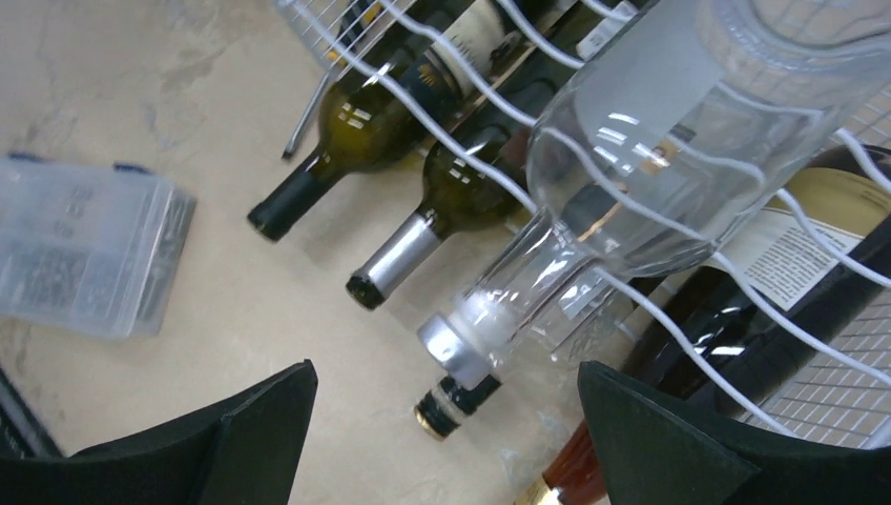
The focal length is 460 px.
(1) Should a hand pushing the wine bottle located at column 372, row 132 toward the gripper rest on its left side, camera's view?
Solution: yes
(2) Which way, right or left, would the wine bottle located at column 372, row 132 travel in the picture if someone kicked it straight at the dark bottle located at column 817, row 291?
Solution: right
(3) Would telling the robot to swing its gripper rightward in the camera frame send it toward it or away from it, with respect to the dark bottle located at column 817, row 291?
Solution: toward it
